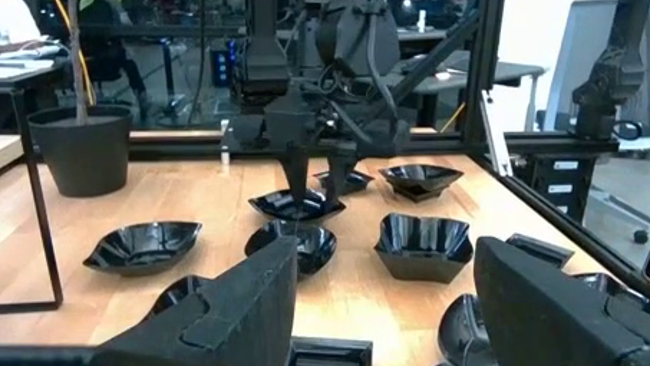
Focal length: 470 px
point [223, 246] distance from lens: 19.7 inches
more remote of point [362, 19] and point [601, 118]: point [601, 118]
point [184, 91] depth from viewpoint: 128.6 inches
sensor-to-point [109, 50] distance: 119.9 inches
